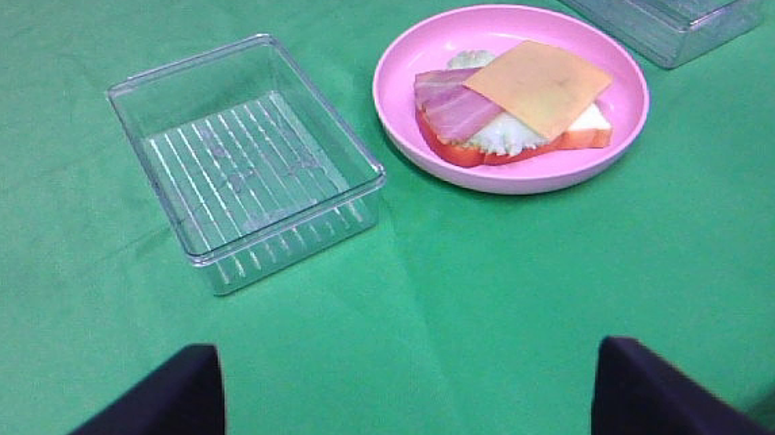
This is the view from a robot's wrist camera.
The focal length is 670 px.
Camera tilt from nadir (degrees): 41°
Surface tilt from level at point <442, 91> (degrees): 1°
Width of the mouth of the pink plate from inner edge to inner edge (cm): 19.7 cm
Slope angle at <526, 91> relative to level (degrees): 4°
